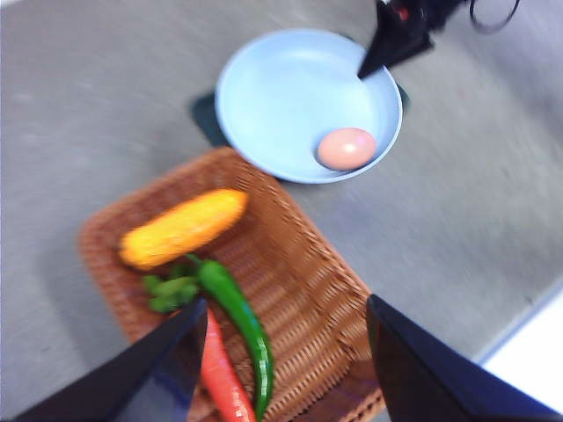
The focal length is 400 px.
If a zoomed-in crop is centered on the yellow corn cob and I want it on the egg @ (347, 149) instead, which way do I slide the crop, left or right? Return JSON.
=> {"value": "right"}
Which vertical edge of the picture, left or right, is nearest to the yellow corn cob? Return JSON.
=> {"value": "left"}
